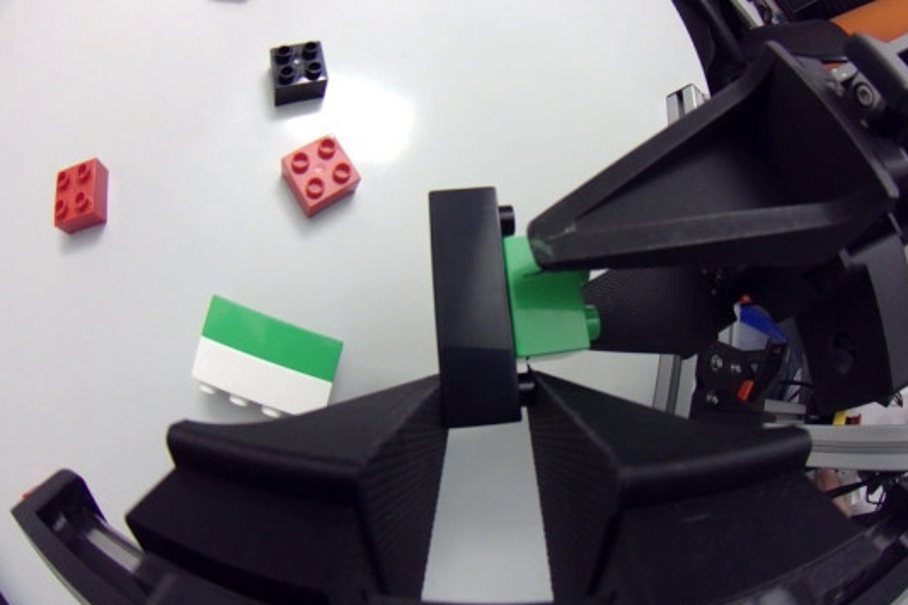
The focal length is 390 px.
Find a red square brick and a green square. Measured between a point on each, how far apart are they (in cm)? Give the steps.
Red square brick: pixel (321, 172), depth ≈ 17.6 cm
Green square: pixel (544, 292), depth ≈ 11.0 cm
Difference across the image ≈ 11.4 cm
Depth difference = 17.6 − 11.0 = 6.6 cm
Total distance = √(difference across the image² + depth difference²) = √(11.4² + 6.6²) = 13.2 cm
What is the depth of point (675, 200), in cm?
7.5
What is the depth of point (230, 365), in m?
0.135
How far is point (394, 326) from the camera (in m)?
0.203
